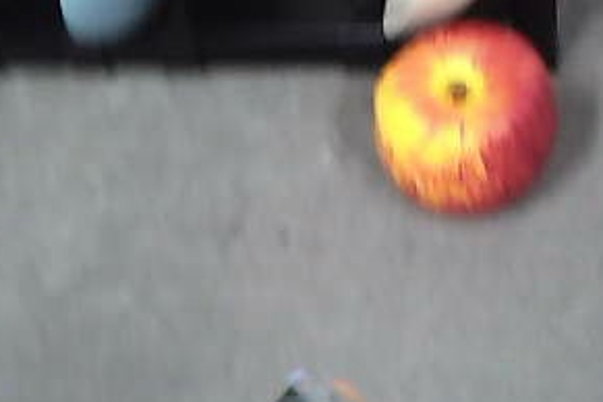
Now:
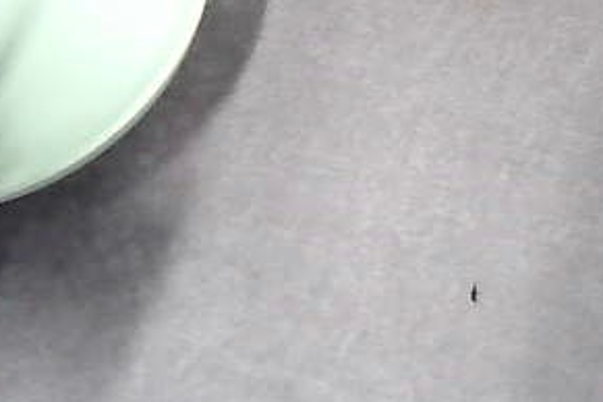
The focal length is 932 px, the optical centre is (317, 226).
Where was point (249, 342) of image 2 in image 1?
out of view
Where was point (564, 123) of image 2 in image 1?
[566, 372]
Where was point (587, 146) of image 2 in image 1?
[593, 393]
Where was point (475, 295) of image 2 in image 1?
out of view
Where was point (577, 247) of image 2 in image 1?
out of view
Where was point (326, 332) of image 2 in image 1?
out of view
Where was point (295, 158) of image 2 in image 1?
out of view
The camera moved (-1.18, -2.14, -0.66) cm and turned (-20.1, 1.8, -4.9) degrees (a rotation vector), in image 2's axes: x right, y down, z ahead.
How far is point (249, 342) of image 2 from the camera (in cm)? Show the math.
In image 1: out of view, so can't triangulate
Estimated depth ≈ 34.3 cm
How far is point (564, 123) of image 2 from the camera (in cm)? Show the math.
In image 1: (566, 372)
Lens distortion: small
Without the rotation = (566, 372) rotated by (20.1, -1.8, 4.9) degrees = (536, 62)
Shift in y = 62 - 123 = -61 px
Pixels from centre = 62 - 226 = -164 px
Depth = (focal length · move down - pixels from centre · move ahead) / shift = (932 · (-2.14) - (-164) · (-0.66)) / (-61) = (-1994.48 - 108.24) / (-61) = -2102.72 / (-61) = 34.5 cm
